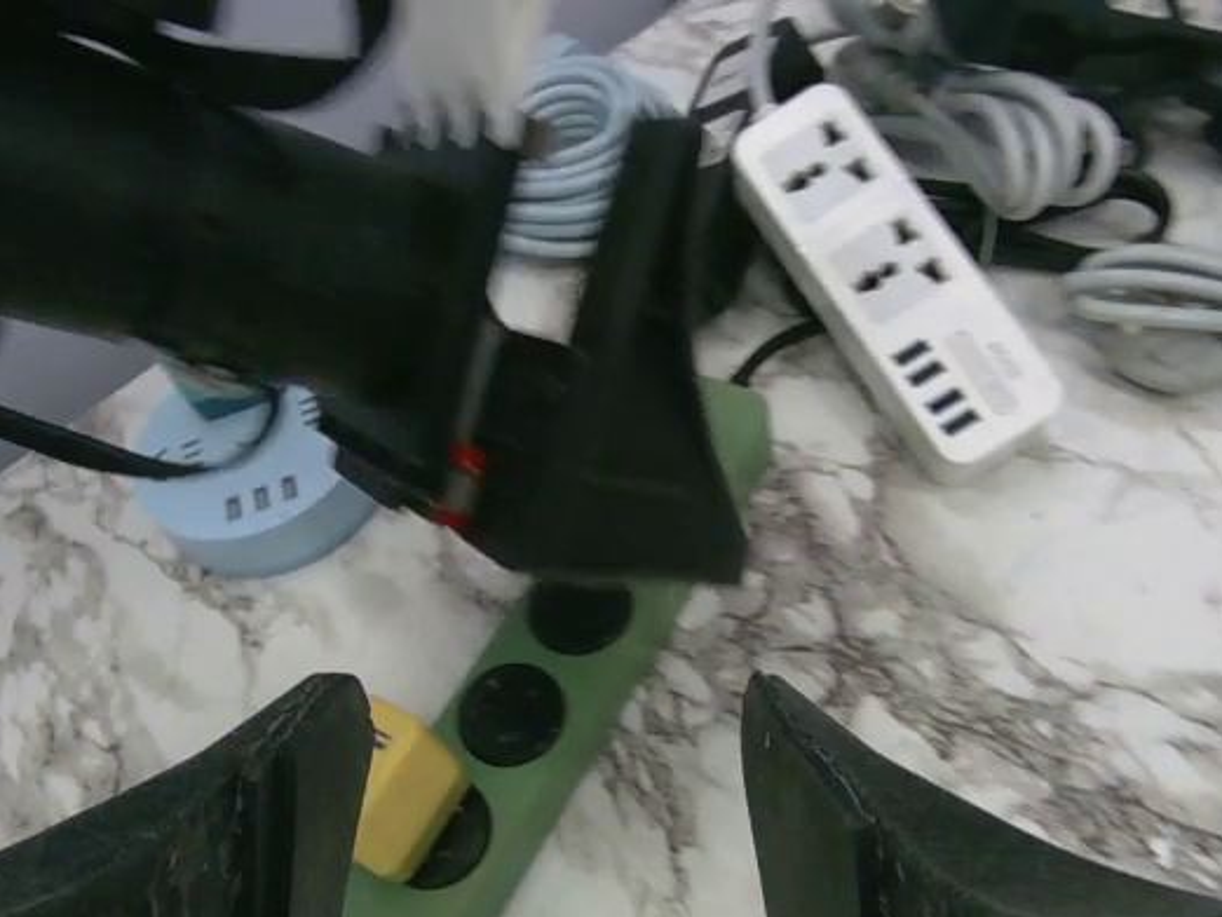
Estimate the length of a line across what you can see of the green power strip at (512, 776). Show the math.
Real size ~ 5.0 cm
Edges: (435, 729), (564, 807)
Apparent size = sqrt((564 - 435)**2 + (807 - 729)**2) = 151 px
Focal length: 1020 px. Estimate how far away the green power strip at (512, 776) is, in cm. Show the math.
Distance = focal length * real size / apparent size = 1020 * 5.0 / 151 = 33.8 cm
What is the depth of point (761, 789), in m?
0.132
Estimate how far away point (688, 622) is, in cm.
37.9
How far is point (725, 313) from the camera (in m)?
0.453
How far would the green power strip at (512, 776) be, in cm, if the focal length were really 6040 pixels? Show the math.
Distance = focal length * real size / apparent size = 6040 * 5.0 / 151 = 200.0 cm
